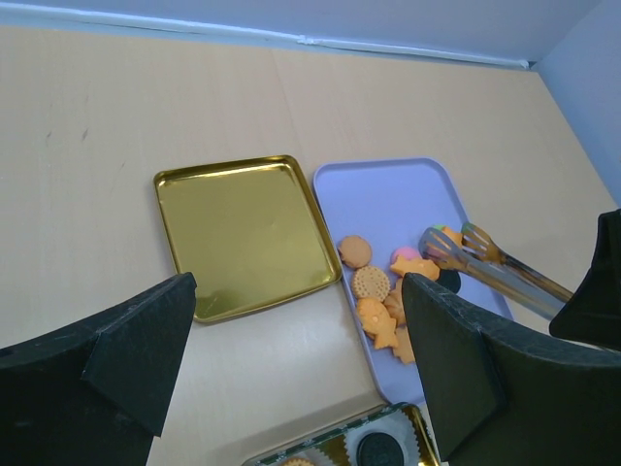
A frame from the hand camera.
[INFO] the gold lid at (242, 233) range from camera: 16.8 inches
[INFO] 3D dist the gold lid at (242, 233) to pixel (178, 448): 8.5 inches
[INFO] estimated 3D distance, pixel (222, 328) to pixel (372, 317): 6.2 inches
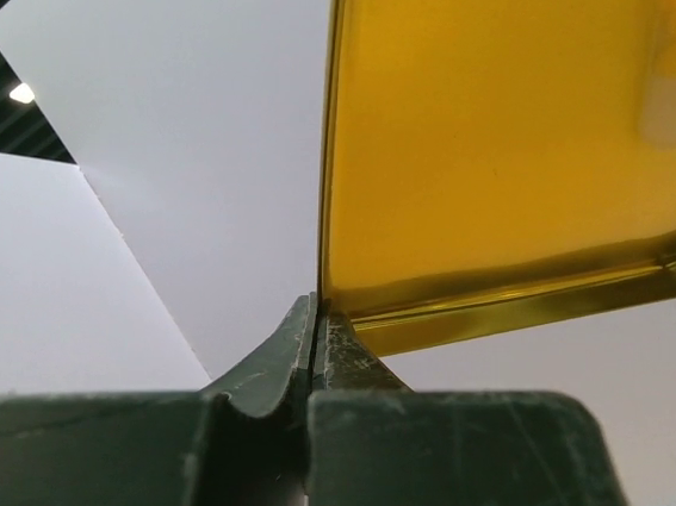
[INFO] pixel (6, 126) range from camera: 101.2 inches
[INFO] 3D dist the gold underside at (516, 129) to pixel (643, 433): 26.8 inches
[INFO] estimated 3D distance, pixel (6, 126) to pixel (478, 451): 126.8 inches
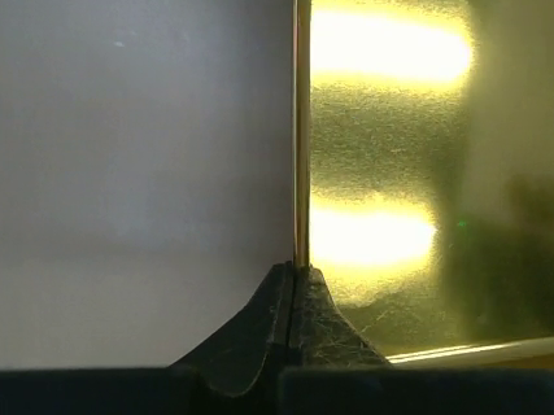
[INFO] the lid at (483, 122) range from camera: 6.1 inches
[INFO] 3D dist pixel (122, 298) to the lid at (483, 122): 5.3 inches
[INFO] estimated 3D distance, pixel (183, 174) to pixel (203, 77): 1.2 inches
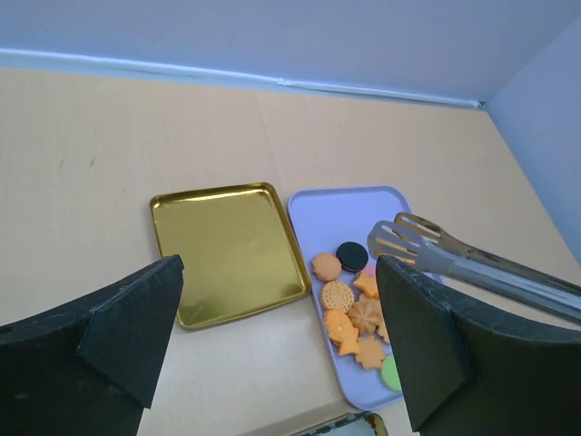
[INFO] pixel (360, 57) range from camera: 25.9 inches
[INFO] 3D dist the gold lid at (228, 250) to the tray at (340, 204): 7.8 inches
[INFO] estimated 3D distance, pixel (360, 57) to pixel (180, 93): 13.3 inches
